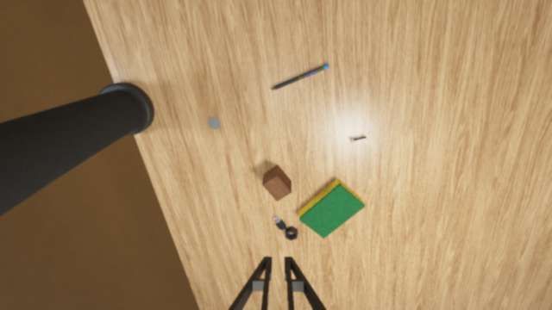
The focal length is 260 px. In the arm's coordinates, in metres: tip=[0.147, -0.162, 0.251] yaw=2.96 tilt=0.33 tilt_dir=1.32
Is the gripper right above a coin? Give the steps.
Coin: pixel (214, 123)
Spot straight below the gripper: (283, 121)
Error right in the image ≈ -0.122 m
Error up in the image ≈ -0.005 m
Image right, in the arm's axes = (cos(yaw), sin(yaw)) = (cos(2.96), sin(2.96)) = (-0.984, 0.181)
Image up, in the arm's axes = (-sin(yaw), cos(yaw)) = (-0.181, -0.984)
Move = error right * image right + error up * image up = -0.122 * (-0.984, 0.181) + (-0.005) * (-0.181, -0.984) = (0.121, -0.017) m
Target = tip + move = (0.147, -0.162) + (0.121, -0.017) = (0.268, -0.179) m
Length of the move = sqrt(0.121^2 + (-0.017)^2) = 0.122 m
Lined up (within 0.02 m)? 0.122 >= 0.02, so no
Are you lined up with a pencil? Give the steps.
Pencil: pixel (300, 77)
Spot straight below the gripper: (283, 121)
Error right in the image ≈ 0.028 m
Error up in the image ≈ 0.076 m
Image right, in the arm's axes = (cos(yaw), sin(yaw)) = (cos(2.96), sin(2.96)) = (-0.984, 0.181)
Image up, in the arm's axes = (-sin(yaw), cos(yaw)) = (-0.181, -0.984)
Move = error right * image right + error up * image up = 0.028 * (-0.984, 0.181) + 0.076 * (-0.181, -0.984) = (-0.041, -0.070) m
Target = tip + move = (0.147, -0.162) + (-0.041, -0.070) = (0.106, -0.232) m
Length of the move = sqrt((-0.041)^2 + (-0.070)^2) = 0.081 m
Lined up (within 0.02 m)? 0.081 >= 0.02, so no
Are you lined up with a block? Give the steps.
Block: pixel (277, 182)
Spot straight below the gripper: (283, 121)
Error right in the image ≈ -0.008 m
Error up in the image ≈ -0.099 m
Image right, in the arm's axes = (cos(yaw), sin(yaw)) = (cos(2.96), sin(2.96)) = (-0.984, 0.181)
Image up, in the arm's axes = (-sin(yaw), cos(yaw)) = (-0.181, -0.984)
Move = error right * image right + error up * image up = -0.008 * (-0.984, 0.181) + (-0.099) * (-0.181, -0.984) = (0.026, 0.096) m
Target = tip + move = (0.147, -0.162) + (0.026, 0.096) = (0.173, -0.066) m
Length of the move = sqrt(0.026^2 + 0.096^2) = 0.099 m
Lined up (within 0.02 m)? 0.099 >= 0.02, so no
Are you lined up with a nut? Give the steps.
Nut: pixel (289, 235)
Spot straight below the gripper: (283, 121)
Error right in the image ≈ 0.017 m
Error up in the image ≈ -0.253 m
Image right, in the arm's axes = (cos(yaw), sin(yaw)) = (cos(2.96), sin(2.96)) = (-0.984, 0.181)
Image up, in the arm's axes = (-sin(yaw), cos(yaw)) = (-0.181, -0.984)
Move = error right * image right + error up * image up = 0.017 * (-0.984, 0.181) + (-0.253) * (-0.181, -0.984) = (0.029, 0.252) m
Target = tip + move = (0.147, -0.162) + (0.029, 0.252) = (0.176, 0.090) m
Length of the move = sqrt(0.029^2 + 0.252^2) = 0.254 m
Lined up (within 0.02 m)? 0.254 >= 0.02, so no
